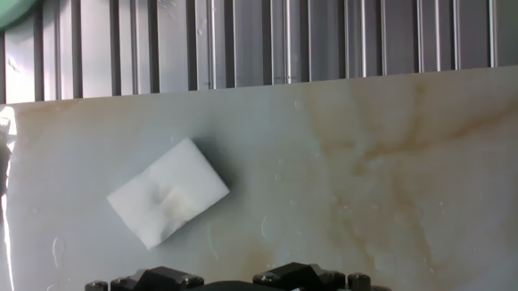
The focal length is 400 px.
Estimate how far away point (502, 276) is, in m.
0.43
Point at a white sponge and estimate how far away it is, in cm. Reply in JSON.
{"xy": [177, 188], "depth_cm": 39.7}
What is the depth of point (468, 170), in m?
0.43
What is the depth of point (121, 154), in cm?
42.2
